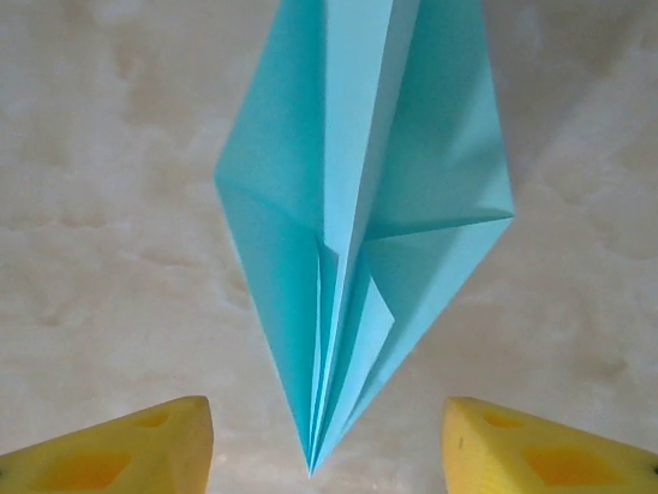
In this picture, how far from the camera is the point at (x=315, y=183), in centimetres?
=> 16.8 centimetres, roughly.
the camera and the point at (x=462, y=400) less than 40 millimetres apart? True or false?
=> false
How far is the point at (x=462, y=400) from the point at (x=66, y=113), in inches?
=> ~7.3 inches
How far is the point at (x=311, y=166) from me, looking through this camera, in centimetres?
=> 16.5 centimetres or so.
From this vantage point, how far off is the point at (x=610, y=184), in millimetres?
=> Estimated at 185 millimetres.
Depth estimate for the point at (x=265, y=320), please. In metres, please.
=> Somewhere near 0.167 metres.
